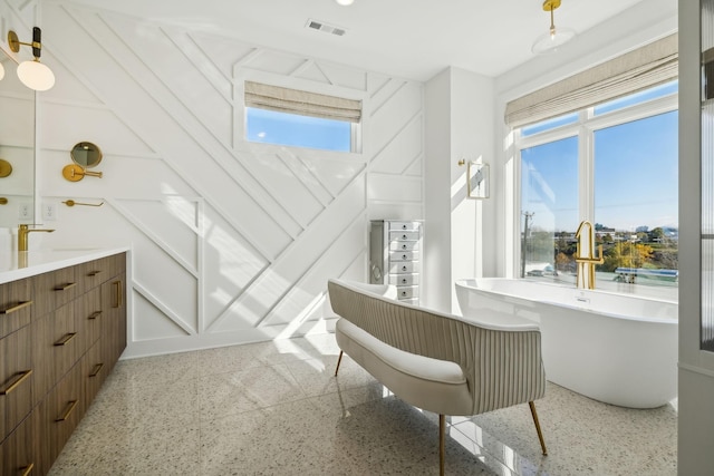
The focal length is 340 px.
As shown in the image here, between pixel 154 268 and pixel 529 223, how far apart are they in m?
3.89

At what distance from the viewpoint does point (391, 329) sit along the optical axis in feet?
5.43

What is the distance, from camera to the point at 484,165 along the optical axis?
406cm

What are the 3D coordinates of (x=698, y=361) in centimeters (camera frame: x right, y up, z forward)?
(119, -43, 119)

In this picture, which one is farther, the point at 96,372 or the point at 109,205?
the point at 109,205

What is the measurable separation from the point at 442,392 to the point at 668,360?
60.0 inches

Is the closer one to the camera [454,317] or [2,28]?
[454,317]

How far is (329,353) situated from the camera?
308 cm

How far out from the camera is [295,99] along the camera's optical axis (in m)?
3.60

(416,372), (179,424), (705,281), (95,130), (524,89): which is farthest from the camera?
(524,89)

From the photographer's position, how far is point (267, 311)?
11.3 ft

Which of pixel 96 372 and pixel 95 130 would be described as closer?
pixel 96 372

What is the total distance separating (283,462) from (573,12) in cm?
392

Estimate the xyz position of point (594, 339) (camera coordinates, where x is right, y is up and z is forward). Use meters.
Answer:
(1.50, -0.64, 2.17)

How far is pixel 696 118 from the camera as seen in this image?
121 cm

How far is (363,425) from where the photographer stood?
1.91 meters

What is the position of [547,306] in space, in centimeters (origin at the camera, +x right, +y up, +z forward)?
(133, -48, 239)

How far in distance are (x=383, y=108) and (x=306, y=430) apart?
135 inches

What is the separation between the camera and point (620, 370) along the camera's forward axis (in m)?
2.07

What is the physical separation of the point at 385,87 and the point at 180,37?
2.16 metres

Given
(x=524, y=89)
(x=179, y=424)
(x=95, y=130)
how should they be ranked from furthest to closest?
1. (x=524, y=89)
2. (x=95, y=130)
3. (x=179, y=424)

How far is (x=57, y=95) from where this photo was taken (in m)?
2.71

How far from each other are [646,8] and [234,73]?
354 centimetres
